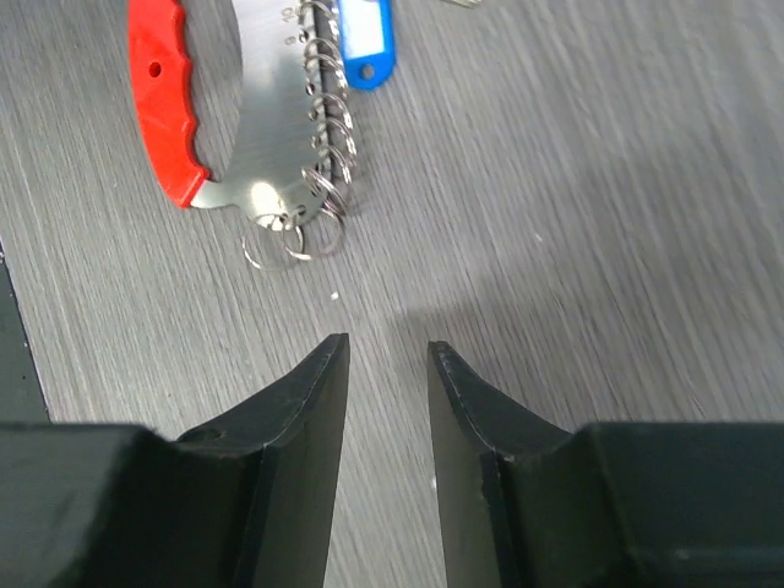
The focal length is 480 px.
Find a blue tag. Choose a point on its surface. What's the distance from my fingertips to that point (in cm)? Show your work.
Where the fingertips would meet: pixel (384, 351), depth ≈ 14.9 cm
Blue tag: pixel (369, 52), depth ≈ 17.3 cm
Forward = object depth - fingertip depth = 17.3 - 14.9 = 2.4 cm
Right of the fingertips ≈ -0.6 cm
Down from the fingertips ≈ -10.6 cm
Total distance = √(forward² + right² + down²) = √(2.4² + (-0.6)² + (-10.6)²) = 10.9 cm
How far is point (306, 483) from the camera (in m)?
0.08
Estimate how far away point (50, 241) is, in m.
0.23
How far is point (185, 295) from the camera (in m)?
0.21
